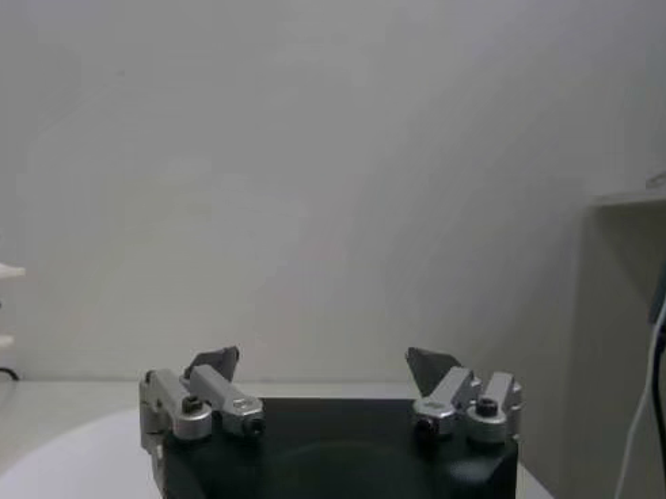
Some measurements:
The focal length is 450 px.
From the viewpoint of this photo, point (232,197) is 26 in away.
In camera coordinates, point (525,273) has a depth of 28 in.
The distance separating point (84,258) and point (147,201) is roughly 5 in.
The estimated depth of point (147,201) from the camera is 25 in.
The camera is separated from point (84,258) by 25 in.
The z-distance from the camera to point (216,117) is 26 in.
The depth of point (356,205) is 27 in.
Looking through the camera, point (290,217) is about 26 in away.
